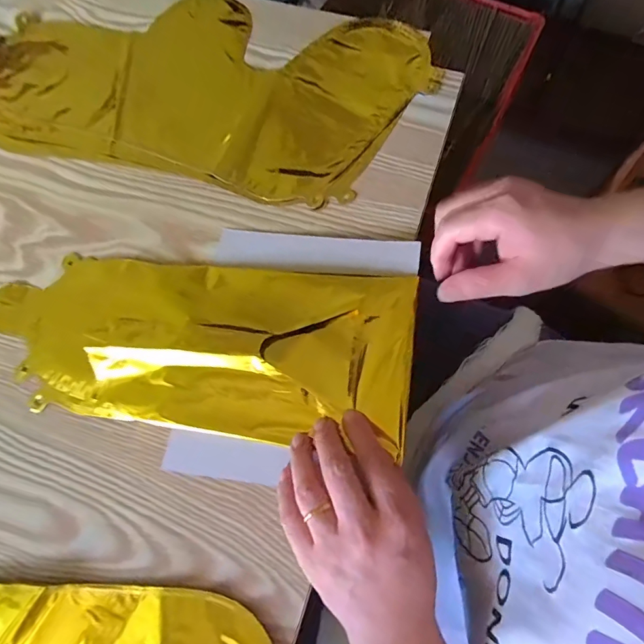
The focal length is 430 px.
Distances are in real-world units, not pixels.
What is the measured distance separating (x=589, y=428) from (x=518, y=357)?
0.785 feet

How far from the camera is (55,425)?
33.9 cm

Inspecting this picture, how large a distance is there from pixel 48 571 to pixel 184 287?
212 millimetres

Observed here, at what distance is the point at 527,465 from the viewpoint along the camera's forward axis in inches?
10.12

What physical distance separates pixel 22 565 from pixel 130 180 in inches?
11.93

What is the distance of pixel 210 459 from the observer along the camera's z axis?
12.37 inches

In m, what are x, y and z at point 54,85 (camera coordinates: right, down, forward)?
(-0.253, -0.227, 0.448)

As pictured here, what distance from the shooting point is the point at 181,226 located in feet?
1.244

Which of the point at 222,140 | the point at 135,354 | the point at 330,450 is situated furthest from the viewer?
the point at 222,140

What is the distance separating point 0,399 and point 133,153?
8.98 inches

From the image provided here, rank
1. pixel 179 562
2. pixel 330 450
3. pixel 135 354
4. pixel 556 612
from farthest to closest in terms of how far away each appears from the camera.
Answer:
pixel 135 354
pixel 179 562
pixel 330 450
pixel 556 612

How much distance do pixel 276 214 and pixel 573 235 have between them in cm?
22.9

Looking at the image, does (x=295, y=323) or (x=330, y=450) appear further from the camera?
(x=295, y=323)

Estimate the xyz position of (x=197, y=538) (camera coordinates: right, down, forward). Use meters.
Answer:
(-0.082, 0.146, 0.299)

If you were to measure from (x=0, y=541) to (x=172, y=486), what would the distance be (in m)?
0.120

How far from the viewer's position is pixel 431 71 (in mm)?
397

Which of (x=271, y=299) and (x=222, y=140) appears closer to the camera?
(x=271, y=299)

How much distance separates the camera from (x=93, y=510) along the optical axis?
0.317m

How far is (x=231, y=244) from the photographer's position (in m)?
0.366

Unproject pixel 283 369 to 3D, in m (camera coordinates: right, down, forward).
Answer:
(-0.026, 0.035, 0.322)

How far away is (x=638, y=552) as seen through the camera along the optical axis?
16.5 cm

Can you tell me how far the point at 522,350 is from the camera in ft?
1.494

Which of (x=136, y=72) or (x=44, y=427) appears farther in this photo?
(x=136, y=72)
